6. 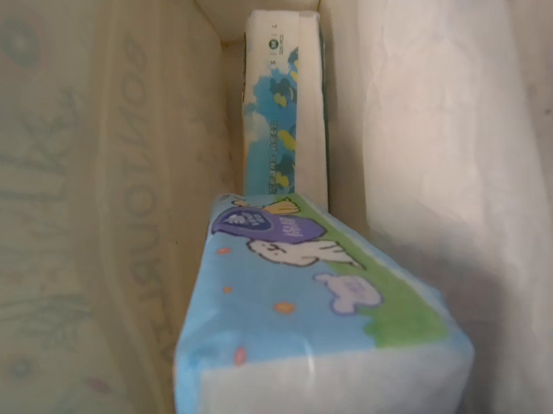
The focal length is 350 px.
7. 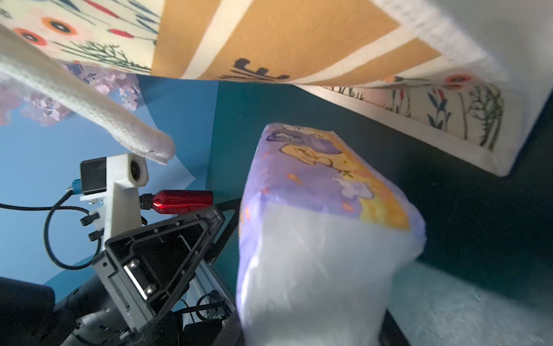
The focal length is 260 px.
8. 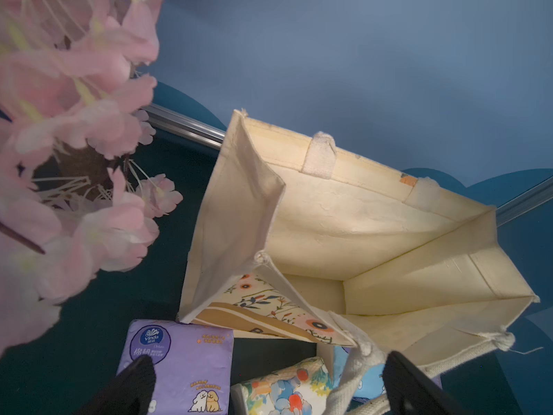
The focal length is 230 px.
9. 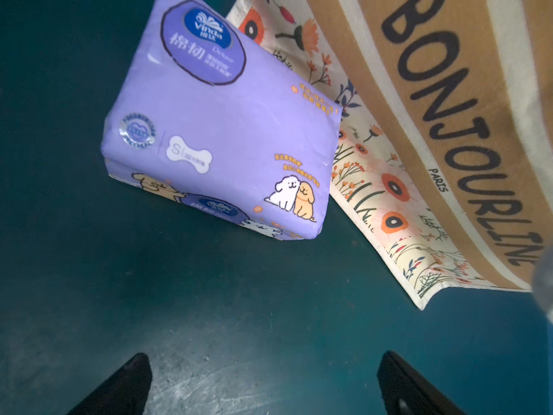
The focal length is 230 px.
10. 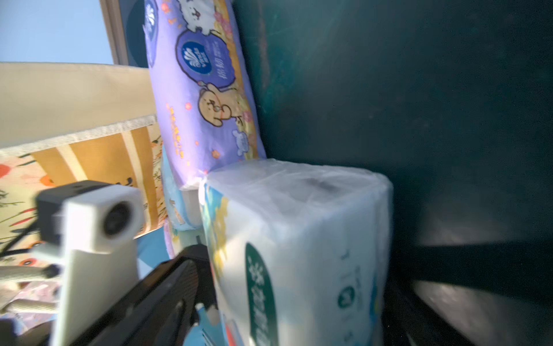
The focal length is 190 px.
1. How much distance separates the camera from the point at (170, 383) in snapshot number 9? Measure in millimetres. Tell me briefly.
Somewhere near 149 mm.
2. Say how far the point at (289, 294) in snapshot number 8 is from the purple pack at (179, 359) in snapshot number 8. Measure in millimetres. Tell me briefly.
My estimate is 208 mm.
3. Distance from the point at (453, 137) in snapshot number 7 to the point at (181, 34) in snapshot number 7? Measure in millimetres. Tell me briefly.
About 164 mm apart.
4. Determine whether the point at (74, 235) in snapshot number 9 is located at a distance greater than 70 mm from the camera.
yes
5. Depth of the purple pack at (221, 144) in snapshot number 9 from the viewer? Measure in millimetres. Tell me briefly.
The depth is 122 mm.
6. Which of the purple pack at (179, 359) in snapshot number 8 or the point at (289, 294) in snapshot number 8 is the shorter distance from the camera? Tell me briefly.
The point at (289, 294) in snapshot number 8 is closest.
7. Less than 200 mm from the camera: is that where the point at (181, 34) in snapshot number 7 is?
yes
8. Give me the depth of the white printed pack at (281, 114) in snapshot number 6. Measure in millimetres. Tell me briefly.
Somewhere near 212 mm.
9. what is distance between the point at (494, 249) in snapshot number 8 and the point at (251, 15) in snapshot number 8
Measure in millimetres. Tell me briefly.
I get 456 mm.
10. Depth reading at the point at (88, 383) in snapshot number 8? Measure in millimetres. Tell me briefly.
I'd estimate 274 mm.
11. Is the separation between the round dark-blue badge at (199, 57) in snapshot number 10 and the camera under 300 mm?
yes
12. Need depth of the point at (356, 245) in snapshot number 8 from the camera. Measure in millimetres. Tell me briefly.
About 358 mm from the camera.
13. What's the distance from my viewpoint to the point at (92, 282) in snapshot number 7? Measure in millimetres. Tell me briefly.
It's about 246 mm away.
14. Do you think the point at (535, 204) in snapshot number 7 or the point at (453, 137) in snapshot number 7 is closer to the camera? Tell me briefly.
The point at (535, 204) in snapshot number 7 is closest.
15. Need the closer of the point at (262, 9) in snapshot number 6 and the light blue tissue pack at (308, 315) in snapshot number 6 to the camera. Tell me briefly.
The light blue tissue pack at (308, 315) in snapshot number 6 is nearer.
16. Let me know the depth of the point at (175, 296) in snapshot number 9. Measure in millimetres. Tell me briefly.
The camera is 156 mm from the point at (175, 296) in snapshot number 9.
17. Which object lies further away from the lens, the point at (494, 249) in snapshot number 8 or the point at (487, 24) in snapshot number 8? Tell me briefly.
The point at (487, 24) in snapshot number 8 is further.
